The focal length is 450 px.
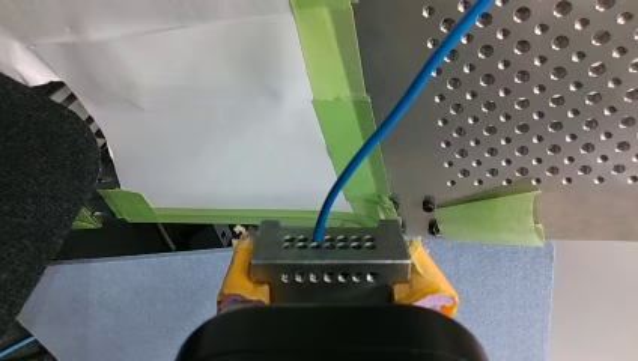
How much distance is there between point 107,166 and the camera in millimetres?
495

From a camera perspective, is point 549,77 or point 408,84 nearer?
point 549,77

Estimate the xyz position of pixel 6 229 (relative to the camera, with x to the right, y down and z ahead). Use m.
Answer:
(-0.265, 0.030, 0.383)

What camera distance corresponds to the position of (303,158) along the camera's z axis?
384 millimetres

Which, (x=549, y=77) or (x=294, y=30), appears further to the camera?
(x=294, y=30)

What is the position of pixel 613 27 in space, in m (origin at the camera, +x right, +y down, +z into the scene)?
(0.158, -0.090, 0.246)

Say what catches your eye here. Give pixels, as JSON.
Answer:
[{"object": "blue cable", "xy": [379, 139]}]

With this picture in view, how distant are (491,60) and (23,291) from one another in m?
0.40

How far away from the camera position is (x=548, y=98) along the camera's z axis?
11.23 inches

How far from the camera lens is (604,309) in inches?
20.25

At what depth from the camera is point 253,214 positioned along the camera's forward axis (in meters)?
0.47

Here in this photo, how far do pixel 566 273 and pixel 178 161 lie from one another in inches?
16.07

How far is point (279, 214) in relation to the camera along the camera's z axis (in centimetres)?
45.5

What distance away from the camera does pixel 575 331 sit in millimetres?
562

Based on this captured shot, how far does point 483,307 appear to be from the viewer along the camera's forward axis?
0.47 metres

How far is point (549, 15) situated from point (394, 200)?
0.19 metres

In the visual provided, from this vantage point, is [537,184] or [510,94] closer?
[510,94]

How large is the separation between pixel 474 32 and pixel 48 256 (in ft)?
1.27
